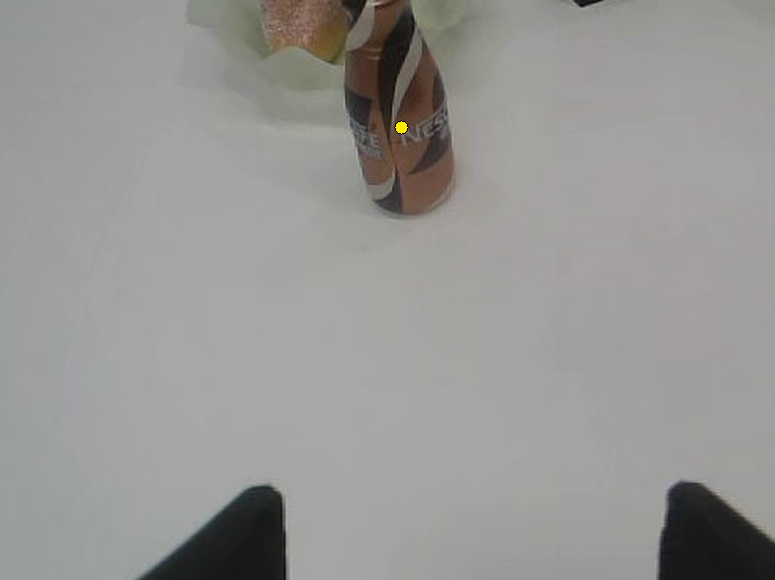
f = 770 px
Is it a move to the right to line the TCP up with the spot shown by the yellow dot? nope
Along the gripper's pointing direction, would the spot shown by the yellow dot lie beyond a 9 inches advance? yep
